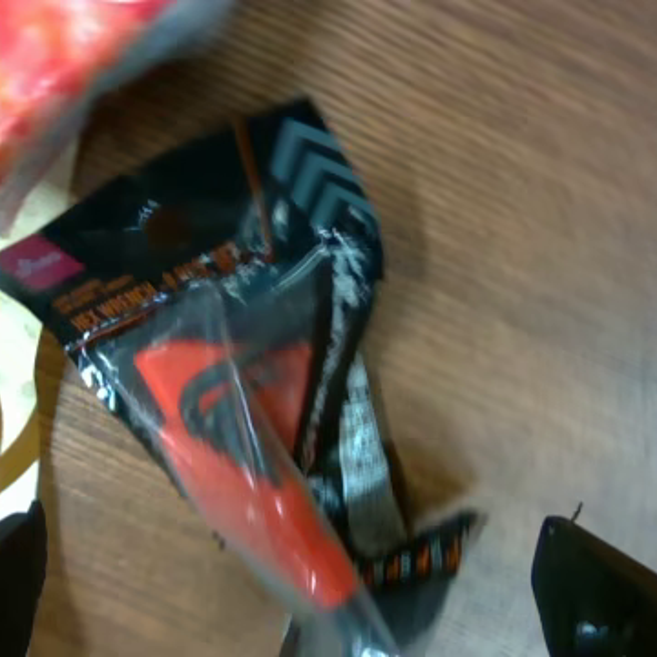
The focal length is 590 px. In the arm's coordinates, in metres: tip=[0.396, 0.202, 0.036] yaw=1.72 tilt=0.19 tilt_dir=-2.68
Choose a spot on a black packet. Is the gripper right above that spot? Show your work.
Black packet: pixel (221, 347)
Where the gripper would land: (293, 490)
Error right in the picture ≈ -0.013 m
Error up in the picture ≈ 0.025 m
Picture right, in the arm's axes = (cos(yaw), sin(yaw)) = (cos(1.72), sin(1.72)) = (-0.149, 0.989)
Picture up, in the arm's axes = (-sin(yaw), cos(yaw)) = (-0.989, -0.149)
Move = error right × picture right + error up × picture up = -0.013 × (-0.149, 0.989) + 0.025 × (-0.989, -0.149) = (-0.023, -0.017) m
New position = tip + move = (0.396, 0.202) + (-0.023, -0.017) = (0.373, 0.185) m
Distance to move = √((-0.023)² + (-0.017)²) = 0.029 m
Lined up (within 0.02 m)? 0.029 ≥ 0.02, so no
